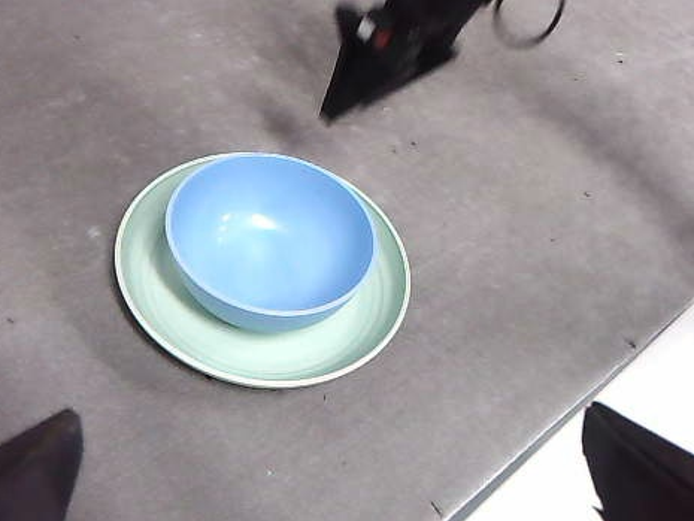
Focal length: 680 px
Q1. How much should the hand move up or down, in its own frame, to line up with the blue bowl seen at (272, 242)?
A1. Down: 0.087 m

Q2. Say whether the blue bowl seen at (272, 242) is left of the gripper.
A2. Yes

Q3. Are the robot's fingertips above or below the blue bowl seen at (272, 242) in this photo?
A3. Below

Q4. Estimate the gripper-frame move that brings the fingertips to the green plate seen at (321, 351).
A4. Left: 0.010 m; down: 0.141 m; forward: 0.293 m

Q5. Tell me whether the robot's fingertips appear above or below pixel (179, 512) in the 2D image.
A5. Above

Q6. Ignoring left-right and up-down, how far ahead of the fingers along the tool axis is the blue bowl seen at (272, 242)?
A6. Around 0.357 m

